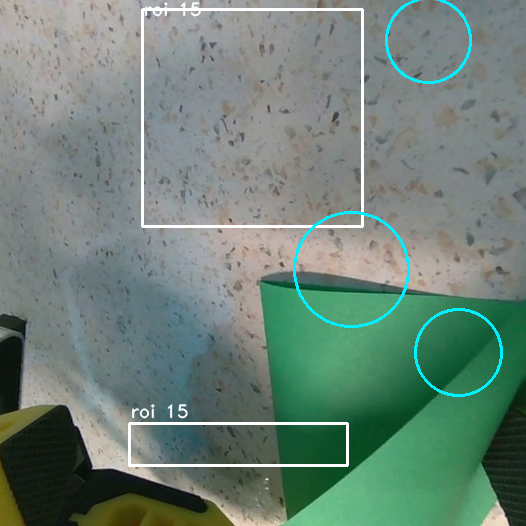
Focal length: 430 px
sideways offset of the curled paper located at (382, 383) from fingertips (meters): 0.025 right
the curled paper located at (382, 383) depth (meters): 0.105
